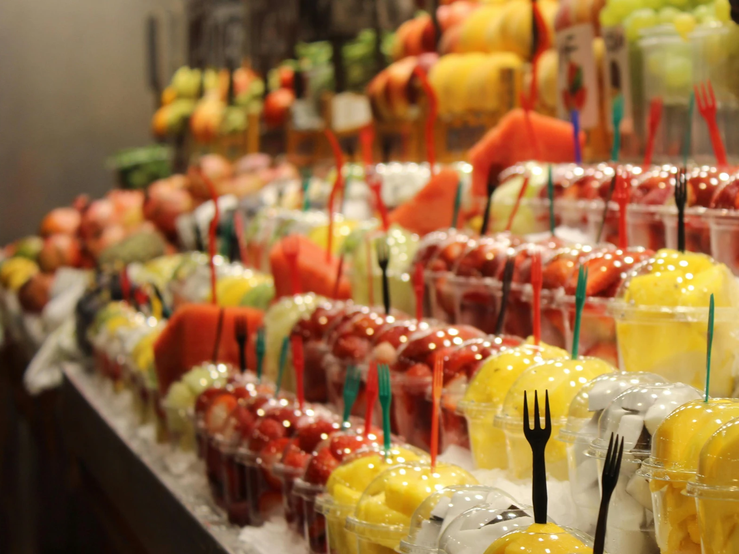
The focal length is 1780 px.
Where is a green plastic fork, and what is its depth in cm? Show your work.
Position in the image: (385, 406)
Opposite edges: (384, 363), (387, 457)
Size in pixels = √((387 - 384)² + (457 - 363)²) = 94 px
Physical size ≈ 7.6 cm
Depth = focal length × physical size / size in pixels = 1780 × 7.6 / 94 = 143.9 cm
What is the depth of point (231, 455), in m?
1.84
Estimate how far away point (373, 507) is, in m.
1.41
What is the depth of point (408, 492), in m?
1.40
